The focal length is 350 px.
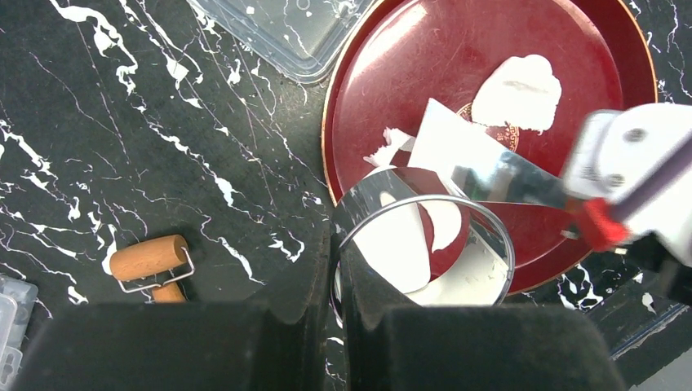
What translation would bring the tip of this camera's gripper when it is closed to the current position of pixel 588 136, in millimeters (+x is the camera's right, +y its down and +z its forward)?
(112, -45, 4)

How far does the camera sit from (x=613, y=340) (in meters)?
0.39

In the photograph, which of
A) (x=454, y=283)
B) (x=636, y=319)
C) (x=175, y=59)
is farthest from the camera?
(x=636, y=319)

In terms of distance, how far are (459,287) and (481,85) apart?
23.4 cm

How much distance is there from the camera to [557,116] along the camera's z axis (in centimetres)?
32.9

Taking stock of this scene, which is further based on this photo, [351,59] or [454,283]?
[351,59]

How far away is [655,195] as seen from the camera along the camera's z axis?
0.13 m

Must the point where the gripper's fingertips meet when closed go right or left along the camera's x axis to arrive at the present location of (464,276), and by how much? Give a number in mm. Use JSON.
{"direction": "right", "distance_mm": 55}

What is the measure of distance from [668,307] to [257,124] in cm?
48.5

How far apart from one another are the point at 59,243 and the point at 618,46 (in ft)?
1.76

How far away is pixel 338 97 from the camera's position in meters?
0.31

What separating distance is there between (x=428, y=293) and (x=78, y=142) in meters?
0.32

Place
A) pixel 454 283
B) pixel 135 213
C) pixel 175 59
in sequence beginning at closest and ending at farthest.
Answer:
pixel 454 283 < pixel 175 59 < pixel 135 213

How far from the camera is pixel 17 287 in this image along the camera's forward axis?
1.032 feet

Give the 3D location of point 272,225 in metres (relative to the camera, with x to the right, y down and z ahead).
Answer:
(-0.062, 0.025, 0.331)

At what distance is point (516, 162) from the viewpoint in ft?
0.91

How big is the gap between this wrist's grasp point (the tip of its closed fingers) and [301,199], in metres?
0.18

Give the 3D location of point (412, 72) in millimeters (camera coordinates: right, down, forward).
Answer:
(64, -112, 310)

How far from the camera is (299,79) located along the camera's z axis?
30.5 centimetres

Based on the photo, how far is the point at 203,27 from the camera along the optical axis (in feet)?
0.96

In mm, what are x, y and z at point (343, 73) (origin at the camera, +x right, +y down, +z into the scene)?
(4, -108, 303)

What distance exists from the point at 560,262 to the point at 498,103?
0.17 m

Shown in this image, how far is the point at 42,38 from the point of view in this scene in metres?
0.28

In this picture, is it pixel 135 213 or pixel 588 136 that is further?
pixel 135 213

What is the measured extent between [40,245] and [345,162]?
288mm

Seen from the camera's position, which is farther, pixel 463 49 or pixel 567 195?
pixel 463 49

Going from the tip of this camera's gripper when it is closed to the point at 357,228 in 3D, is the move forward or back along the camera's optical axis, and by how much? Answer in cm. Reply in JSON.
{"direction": "back", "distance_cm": 2.6}
